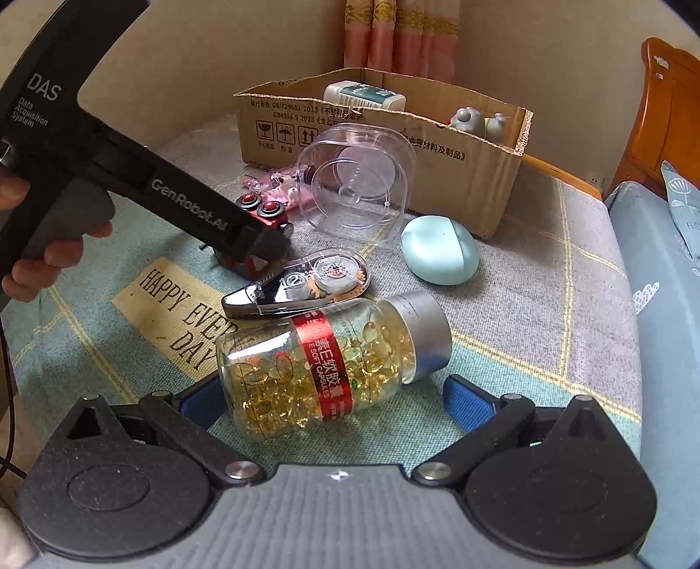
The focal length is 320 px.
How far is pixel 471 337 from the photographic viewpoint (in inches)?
6.82

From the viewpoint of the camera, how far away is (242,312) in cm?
17.3

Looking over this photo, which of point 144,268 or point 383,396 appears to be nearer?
point 383,396

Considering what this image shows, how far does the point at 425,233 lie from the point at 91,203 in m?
0.19

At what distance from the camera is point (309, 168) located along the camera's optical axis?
0.671 feet

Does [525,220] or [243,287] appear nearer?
[243,287]

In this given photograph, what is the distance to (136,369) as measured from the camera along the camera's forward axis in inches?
5.98

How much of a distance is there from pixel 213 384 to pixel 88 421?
0.05 m

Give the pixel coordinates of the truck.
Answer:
[262, 210]

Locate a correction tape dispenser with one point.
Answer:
(306, 285)

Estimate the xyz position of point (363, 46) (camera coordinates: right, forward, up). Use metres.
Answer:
(0.055, 0.545, 0.548)

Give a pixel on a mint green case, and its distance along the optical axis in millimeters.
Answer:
[439,251], 191 millimeters

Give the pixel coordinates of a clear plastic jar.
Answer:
[359, 184]

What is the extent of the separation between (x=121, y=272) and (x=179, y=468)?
204 mm

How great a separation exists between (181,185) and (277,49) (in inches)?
21.80

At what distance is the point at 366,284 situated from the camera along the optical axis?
0.618 feet

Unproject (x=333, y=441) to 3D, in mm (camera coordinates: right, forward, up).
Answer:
(-2, 135, -62)

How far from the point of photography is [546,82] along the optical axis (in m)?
0.83

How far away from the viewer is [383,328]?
127mm

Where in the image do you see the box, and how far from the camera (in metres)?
(481, 174), 0.193 metres

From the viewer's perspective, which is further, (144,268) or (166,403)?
(144,268)

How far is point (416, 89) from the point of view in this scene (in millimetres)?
376
